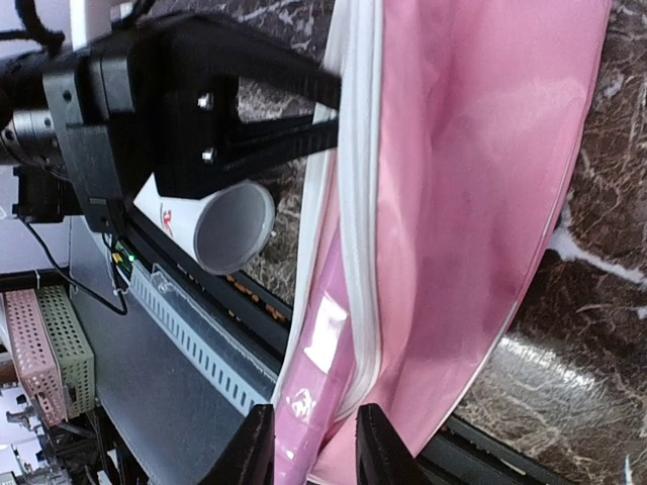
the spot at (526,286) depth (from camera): 6 inches
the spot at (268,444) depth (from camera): 3 inches
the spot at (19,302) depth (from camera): 21 inches
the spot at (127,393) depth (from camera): 18 inches
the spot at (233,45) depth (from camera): 4 inches
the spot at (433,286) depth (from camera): 7 inches
